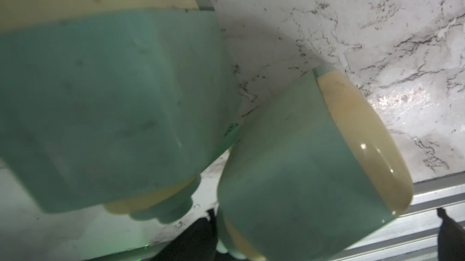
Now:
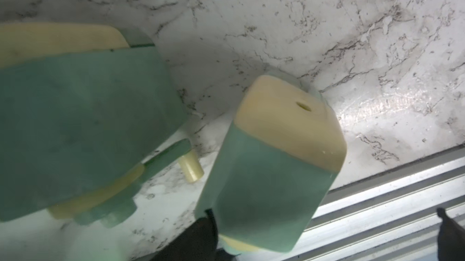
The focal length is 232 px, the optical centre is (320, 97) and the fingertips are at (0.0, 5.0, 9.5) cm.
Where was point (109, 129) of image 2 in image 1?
[189, 111]
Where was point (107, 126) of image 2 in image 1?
[187, 107]
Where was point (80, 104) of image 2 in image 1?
[162, 76]
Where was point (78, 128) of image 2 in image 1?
[159, 108]
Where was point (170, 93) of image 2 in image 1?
[228, 69]
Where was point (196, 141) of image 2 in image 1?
[242, 125]
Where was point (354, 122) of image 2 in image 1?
[412, 124]
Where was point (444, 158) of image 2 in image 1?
out of view
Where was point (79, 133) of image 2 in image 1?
[160, 114]
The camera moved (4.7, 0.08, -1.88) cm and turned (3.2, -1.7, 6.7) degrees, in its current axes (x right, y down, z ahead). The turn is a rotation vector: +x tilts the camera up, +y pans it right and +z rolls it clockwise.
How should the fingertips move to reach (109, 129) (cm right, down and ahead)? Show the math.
In image 1: (189, 111)
Lens distortion: small
With the camera's turn undone = (189, 111) rotated by (-3.2, 1.7, -6.7) degrees = (200, 138)
Disparity in x = 200 - 109 = 91 px
Pixels from centre = 200 - 320 = -120 px
Depth = (focal length * move right - pixels from centre * move ahead) / disparity = (232 * 4.7 - (-120) * (-1.88)) / 91 = (1090.4 - 225.6) / 91 = 864.8 / 91 = 9.5 cm
Right of the camera = (x - centre x) * depth / focal length = (109 - 320) * 9.5 / 232 = -8.6 cm
Down from the camera = (y - centre y) * depth / focal length = (129 - 97) * 9.5 / 232 = 1.3 cm
From the fingertips = (right, down, depth) - fingertips = (-8.6, 1.3, 9.5) - (0.0, 5.0, 9.5) = (-8.6, -3.7, 0.0) cm
Is that point where the fingertips would close? no
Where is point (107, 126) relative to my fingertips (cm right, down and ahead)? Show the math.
In image 1: (187, 107)
Lens distortion: small
With the camera's turn undone = (187, 107) rotated by (-3.2, 1.7, -6.7) degrees = (198, 135)
Disparity in x = 198 - 107 = 91 px
Pixels from centre = 198 - 320 = -122 px
Depth = (focal length * move right - pixels from centre * move ahead) / disparity = (232 * 4.7 - (-122) * (-1.88)) / 91 = (1090.4 - 229.36) / 91 = 861.04 / 91 = 9.5 cm
Right of the camera = (x - centre x) * depth / focal length = (107 - 320) * 9.5 / 232 = -8.7 cm
Down from the camera = (y - centre y) * depth / focal length = (126 - 97) * 9.5 / 232 = 1.2 cm
From the fingertips = (right, down, depth) - fingertips = (-8.7, 1.2, 9.5) - (0.0, 5.0, 9.5) = (-8.7, -3.8, 0.0) cm
Is that point where the fingertips would close? no
